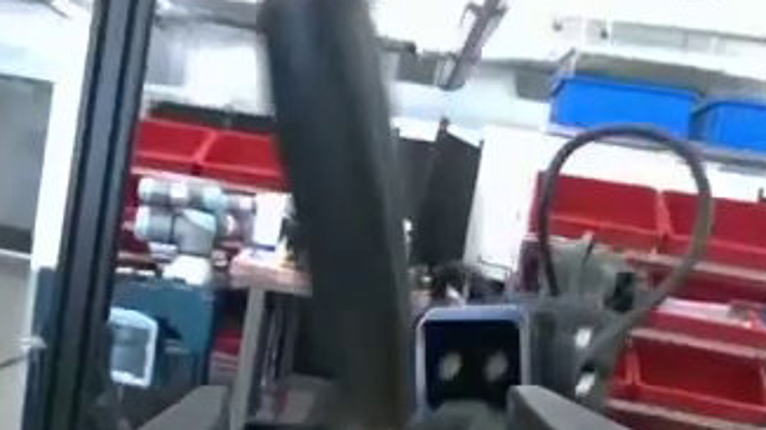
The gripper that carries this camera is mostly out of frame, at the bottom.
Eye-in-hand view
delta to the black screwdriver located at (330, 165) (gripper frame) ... Left: 3 mm; up: 21 mm; forward: 72 mm
